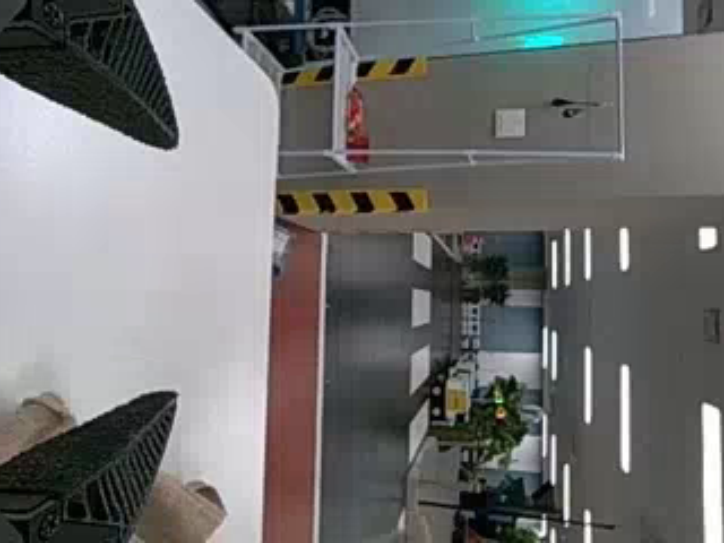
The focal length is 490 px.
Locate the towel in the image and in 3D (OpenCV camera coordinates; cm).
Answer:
(179,510), at (-13.7, 17.9, 36.9)

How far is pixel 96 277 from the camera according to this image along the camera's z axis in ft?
1.263

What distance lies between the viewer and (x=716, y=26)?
3.534 metres

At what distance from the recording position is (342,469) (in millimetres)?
3808

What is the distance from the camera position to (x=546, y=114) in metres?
2.103

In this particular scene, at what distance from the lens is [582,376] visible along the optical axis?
8.854 m

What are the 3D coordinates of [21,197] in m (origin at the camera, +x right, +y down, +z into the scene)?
(-0.225, -0.049, 0.325)

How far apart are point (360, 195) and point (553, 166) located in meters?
0.859

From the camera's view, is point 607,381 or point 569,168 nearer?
point 569,168

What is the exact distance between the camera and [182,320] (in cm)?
48.8

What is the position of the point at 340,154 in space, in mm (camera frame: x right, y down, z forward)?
(-87, -480, 2020)

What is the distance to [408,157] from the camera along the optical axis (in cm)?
223.6

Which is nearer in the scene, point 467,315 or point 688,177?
point 688,177

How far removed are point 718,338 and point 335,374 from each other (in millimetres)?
2809

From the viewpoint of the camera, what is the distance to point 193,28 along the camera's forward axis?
1.645ft

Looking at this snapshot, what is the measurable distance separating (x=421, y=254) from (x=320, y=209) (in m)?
5.479

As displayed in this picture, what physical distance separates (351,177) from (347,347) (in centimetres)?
193.2

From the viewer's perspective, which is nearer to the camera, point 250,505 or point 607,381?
point 250,505
